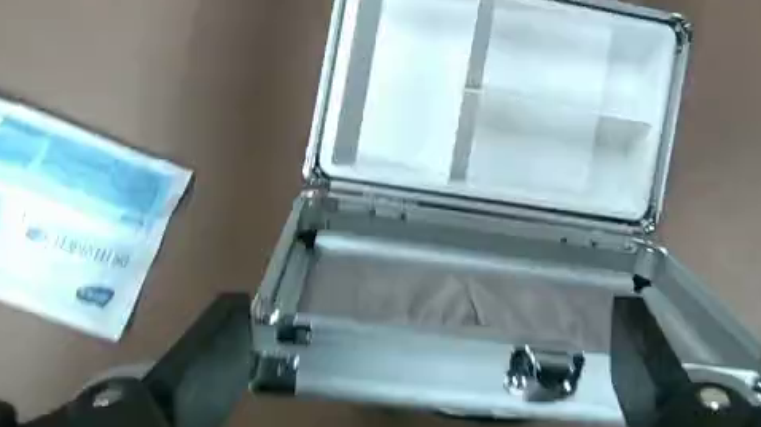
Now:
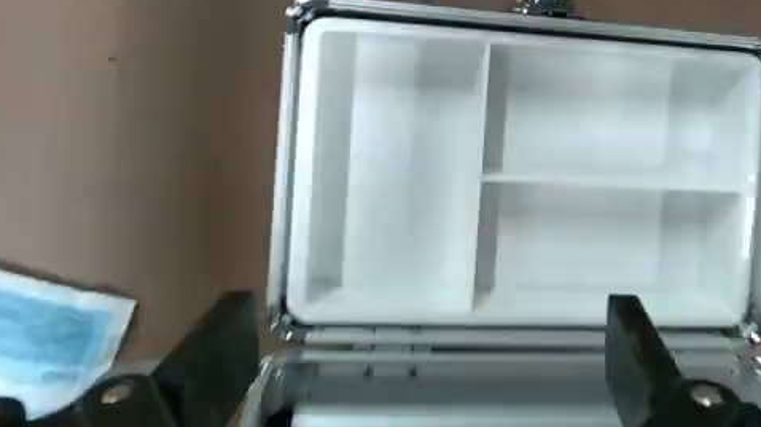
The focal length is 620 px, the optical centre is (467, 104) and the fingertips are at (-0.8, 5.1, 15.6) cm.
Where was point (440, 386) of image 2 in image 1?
[422, 229]
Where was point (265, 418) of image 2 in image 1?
[298, 233]
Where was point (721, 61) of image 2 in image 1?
[645, 27]
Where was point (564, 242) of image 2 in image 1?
[522, 146]
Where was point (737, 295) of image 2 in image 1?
[642, 198]
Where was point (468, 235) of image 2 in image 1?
[452, 130]
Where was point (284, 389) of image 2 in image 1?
[311, 218]
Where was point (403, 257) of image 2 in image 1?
[403, 141]
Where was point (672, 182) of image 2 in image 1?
[605, 111]
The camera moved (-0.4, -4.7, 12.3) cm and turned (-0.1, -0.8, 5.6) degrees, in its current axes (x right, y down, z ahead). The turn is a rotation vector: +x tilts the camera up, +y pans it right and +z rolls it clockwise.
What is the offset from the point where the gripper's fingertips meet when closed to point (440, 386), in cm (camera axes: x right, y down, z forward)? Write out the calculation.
Same point in image 1: (422, 229)
Lens distortion: small
With the camera's turn undone = (422, 229) rotated by (0.1, 0.8, -5.6) degrees = (443, 231)
Disparity in y = 231 − 386 = -155 px
Pixels from centre = 231 − 104 = 127 px
Depth = (focal length × move down − pixels from centre × move ahead) / disparity = (620 × (-4.7) − 127 × 12.3) / (-155) = (-2914 − 1562.1) / (-155) = -4476.1 / (-155) = 28.9 cm
Right of the camera = (x − centre x) × depth / focal length = (440 − 467) × 28.9 / 620 = -1.3 cm
Down from the camera = (y − centre y) × depth / focal length = (386 − 104) × 28.9 / 620 = 13.1 cm
From the fingertips = (right, down, depth) − fingertips = (-1.3, 13.1, 28.9) − (-0.8, 5.1, 15.6) = (-0.5, 8.0, 13.3) cm
Between the fingers? no
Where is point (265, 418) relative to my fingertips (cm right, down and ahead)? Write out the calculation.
Same point in image 1: (298, 233)
Lens distortion: small
With the camera's turn undone = (298, 233) rotated by (0.1, 0.8, -5.6) degrees = (321, 247)
Disparity in y = 247 − 418 = -171 px
Pixels from centre = 247 − 104 = 143 px
Depth = (focal length × move down − pixels from centre × move ahead) / disparity = (620 × (-4.7) − 143 × 12.3) / (-171) = (-2914 − 1758.9) / (-171) = -4672.9 / (-171) = 27.3 cm
Right of the camera ≈ -9.0 cm
Down from the camera ≈ 14.0 cm
From the fingertips = (right, down, depth) − fingertips = (-9.0, 14.0, 27.3) − (-0.8, 5.1, 15.6) = (-8.2, 8.9, 11.7) cm
Between the fingers? no
